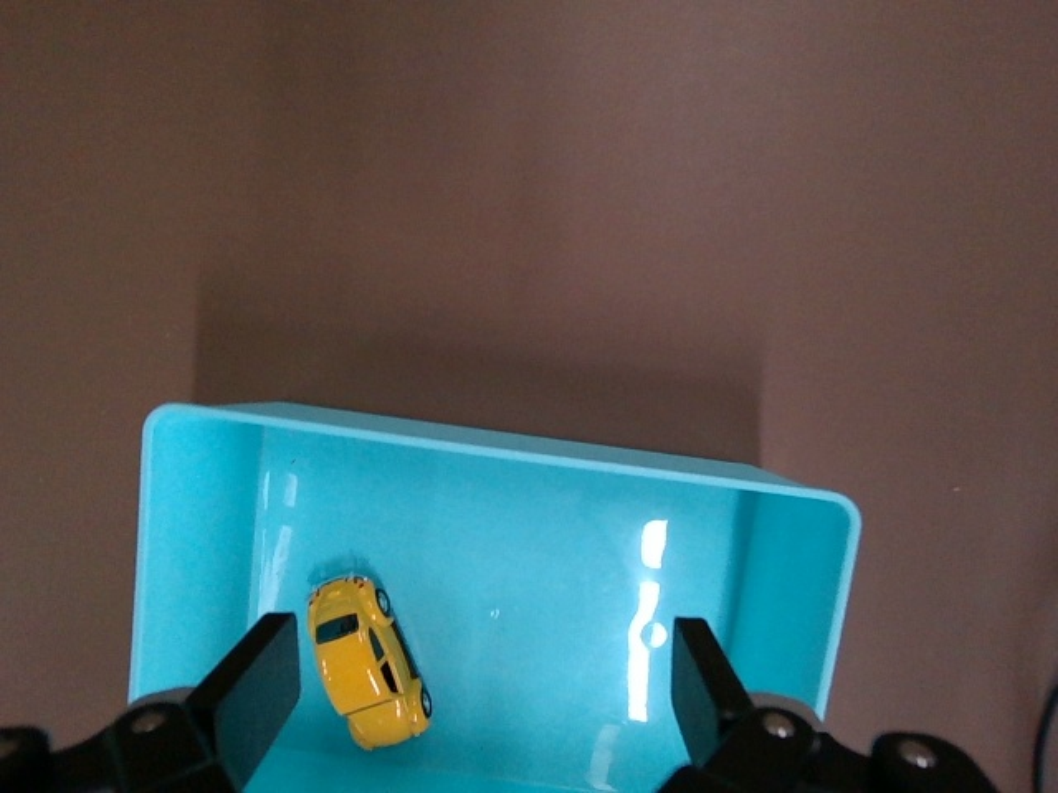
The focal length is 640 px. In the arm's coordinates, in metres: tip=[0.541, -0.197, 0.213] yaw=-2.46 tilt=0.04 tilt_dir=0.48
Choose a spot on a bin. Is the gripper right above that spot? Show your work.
Bin: at (794, 579)
Where the gripper would land: (525, 459)
Error right in the picture ≈ 0.140 m
Error up in the picture ≈ -0.050 m
Picture right, in the arm's axes = (cos(yaw), sin(yaw)) = (cos(-2.46), sin(-2.46)) = (-0.777, -0.630)
Picture up, in the arm's axes = (-sin(yaw), cos(yaw)) = (0.630, -0.777)
Move = error right × picture right + error up × picture up = 0.140 × (-0.777, -0.630) + (-0.050) × (0.630, -0.777) = (-0.140, -0.049) m
New position = tip + move = (0.541, -0.197) + (-0.140, -0.049) = (0.401, -0.246) m
Length of the move = √((-0.140)² + (-0.049)²) = 0.148 m
Lined up (within 0.02 m)? 0.148 ≥ 0.02, so no
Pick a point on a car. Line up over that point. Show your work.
Car: at (367, 660)
Where the gripper would land: (525, 459)
Error right in the picture ≈ -0.089 m
Error up in the picture ≈ -0.108 m
Picture right, in the arm's axes = (cos(yaw), sin(yaw)) = (cos(-2.46), sin(-2.46)) = (-0.777, -0.630)
Picture up, in the arm's axes = (-sin(yaw), cos(yaw)) = (0.630, -0.777)
Move = error right × picture right + error up × picture up = -0.089 × (-0.777, -0.630) + (-0.108) × (0.630, -0.777) = (0.001, 0.140) m
New position = tip + move = (0.541, -0.197) + (0.001, 0.140) = (0.542, -0.057) m
Length of the move = √(0.001² + 0.140²) = 0.140 m
Already lined up (within 0.02 m)? 0.140 ≥ 0.02, so no
